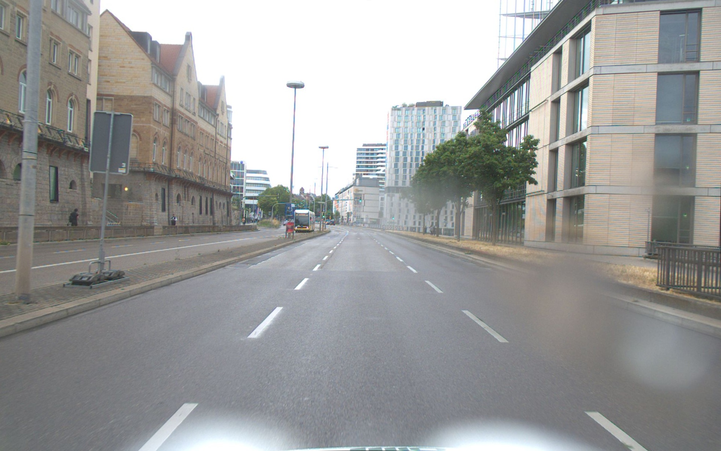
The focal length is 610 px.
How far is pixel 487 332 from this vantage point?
29.0 feet

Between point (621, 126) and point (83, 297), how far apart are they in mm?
35630

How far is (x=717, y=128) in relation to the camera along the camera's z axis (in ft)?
120

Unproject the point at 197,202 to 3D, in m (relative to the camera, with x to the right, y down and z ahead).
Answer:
(-21.01, -2.38, 75.54)

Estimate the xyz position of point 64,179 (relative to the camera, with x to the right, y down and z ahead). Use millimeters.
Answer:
(-21056, -2780, 42301)

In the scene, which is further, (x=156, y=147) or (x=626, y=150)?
(x=156, y=147)

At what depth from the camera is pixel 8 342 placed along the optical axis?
24.7 ft

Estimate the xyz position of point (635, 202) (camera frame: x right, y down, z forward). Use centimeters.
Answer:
(1696, -117, 3816)

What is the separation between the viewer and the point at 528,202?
174ft

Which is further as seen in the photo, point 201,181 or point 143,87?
point 201,181

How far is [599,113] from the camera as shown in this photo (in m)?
38.4

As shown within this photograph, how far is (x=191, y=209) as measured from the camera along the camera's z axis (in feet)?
240

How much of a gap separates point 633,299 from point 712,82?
31.2 metres

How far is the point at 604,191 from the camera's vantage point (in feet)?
127

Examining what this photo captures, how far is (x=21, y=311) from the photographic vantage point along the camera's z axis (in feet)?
29.8

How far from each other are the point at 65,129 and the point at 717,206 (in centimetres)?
4307

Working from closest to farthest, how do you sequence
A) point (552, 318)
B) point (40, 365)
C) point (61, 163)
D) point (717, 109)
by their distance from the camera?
point (40, 365)
point (552, 318)
point (717, 109)
point (61, 163)

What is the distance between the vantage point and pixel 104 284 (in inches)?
495

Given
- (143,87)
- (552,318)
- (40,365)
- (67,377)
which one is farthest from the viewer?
(143,87)

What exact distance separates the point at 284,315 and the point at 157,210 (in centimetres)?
5582

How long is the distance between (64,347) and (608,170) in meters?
37.2

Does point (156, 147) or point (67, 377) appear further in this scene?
point (156, 147)

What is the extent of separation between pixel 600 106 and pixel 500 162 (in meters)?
7.19
